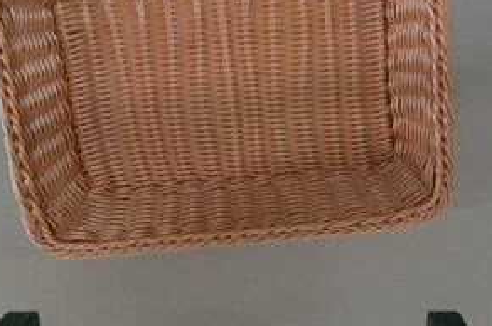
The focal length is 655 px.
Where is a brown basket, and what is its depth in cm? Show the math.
Position in the image: (432, 74)
Edge pixels: (0, 108), (449, 68)
Apparent size = √((449 − 0)² + (108 − 68)²) = 451 px
True size ≈ 33.9 cm
Depth = focal length × true size / apparent size = 655 × 33.9 / 451 = 49.2 cm
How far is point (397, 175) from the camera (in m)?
0.552
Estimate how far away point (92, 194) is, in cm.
56.5
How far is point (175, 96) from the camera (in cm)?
55.5
